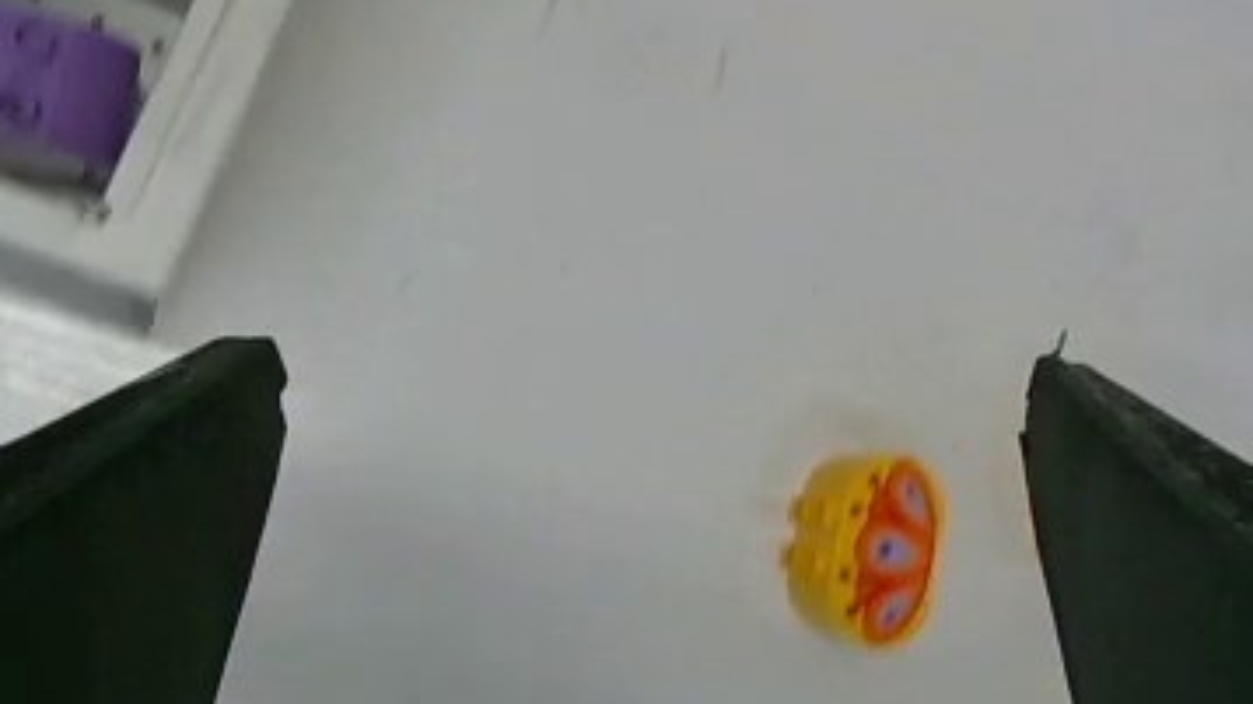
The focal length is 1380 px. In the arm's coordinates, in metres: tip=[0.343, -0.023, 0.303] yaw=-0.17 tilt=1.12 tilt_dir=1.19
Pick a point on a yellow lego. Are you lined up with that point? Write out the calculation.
Yellow lego: pixel (866, 513)
Going straight down, the gripper lands at: (299, 452)
Gap right in the picture ≈ 0.176 m
Gap up in the picture ≈ -0.018 m
Picture right, in the arm's axes = (cos(yaw), sin(yaw)) = (cos(-0.17), sin(-0.17)) = (0.986, -0.169)
Picture up, in the arm's axes = (-sin(yaw), cos(yaw)) = (0.169, 0.986)
Move = gap right × picture right + gap up × picture up = 0.176 × (0.986, -0.169) + (-0.018) × (0.169, 0.986) = (0.170, -0.047) m
New position = tip + move = (0.343, -0.023) + (0.170, -0.047) = (0.513, -0.070) m
Length of the move = √(0.170² + (-0.047)²) = 0.176 m
Lined up (within 0.02 m)? 0.176 ≥ 0.02, so no
